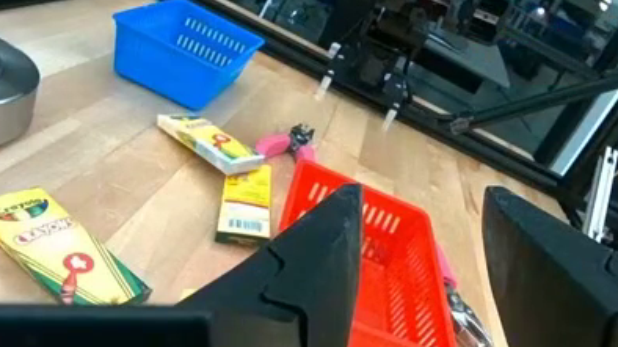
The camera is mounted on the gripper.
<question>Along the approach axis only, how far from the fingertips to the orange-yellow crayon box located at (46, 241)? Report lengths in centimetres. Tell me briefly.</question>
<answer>Roughly 15.1 centimetres.</answer>
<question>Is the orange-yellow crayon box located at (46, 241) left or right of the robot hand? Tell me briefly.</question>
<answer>Left!</answer>
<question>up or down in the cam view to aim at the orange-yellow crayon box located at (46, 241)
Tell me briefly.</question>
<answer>That's a move down.</answer>
